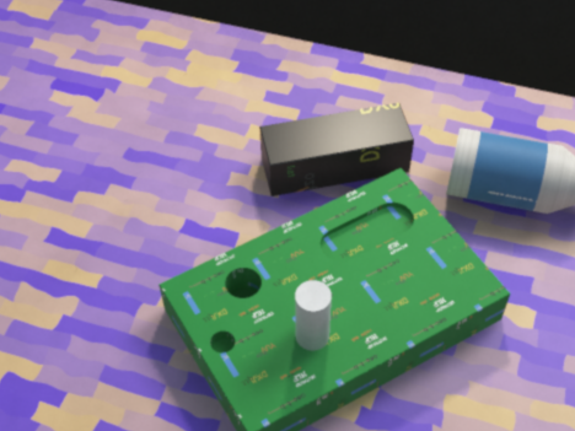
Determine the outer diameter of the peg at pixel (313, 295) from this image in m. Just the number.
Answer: 0.022
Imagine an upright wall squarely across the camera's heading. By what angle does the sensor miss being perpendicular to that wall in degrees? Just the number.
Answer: 37
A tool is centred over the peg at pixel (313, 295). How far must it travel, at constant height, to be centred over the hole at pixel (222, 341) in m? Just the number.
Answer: 0.058
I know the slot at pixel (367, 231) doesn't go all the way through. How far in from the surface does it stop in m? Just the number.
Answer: 0.005
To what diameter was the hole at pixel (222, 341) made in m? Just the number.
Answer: 0.016
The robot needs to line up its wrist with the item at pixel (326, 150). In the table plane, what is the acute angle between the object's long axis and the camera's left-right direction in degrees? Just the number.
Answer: 12
